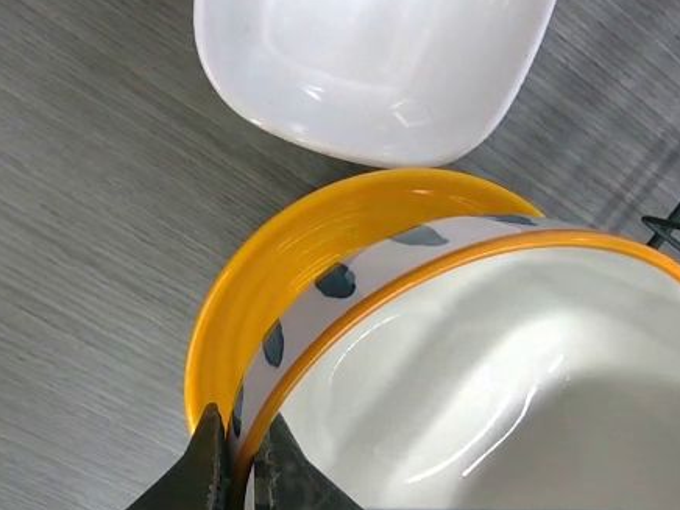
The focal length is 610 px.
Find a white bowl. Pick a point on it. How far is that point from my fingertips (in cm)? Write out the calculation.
Where the fingertips would meet: pixel (246, 420), depth ≈ 14.9 cm
White bowl: pixel (386, 67), depth ≈ 21.5 cm
Ahead = object depth − fingertip depth = 21.5 − 14.9 = 6.6 cm
Right of the fingertips ≈ 4.8 cm
Down from the fingertips ≈ -11.6 cm
Total distance = √(ahead² + right² + down²) = √(6.6² + 4.8² + (-11.6)²) = 14.2 cm
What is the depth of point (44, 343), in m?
0.25
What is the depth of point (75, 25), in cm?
21.1
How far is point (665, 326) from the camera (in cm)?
14.4
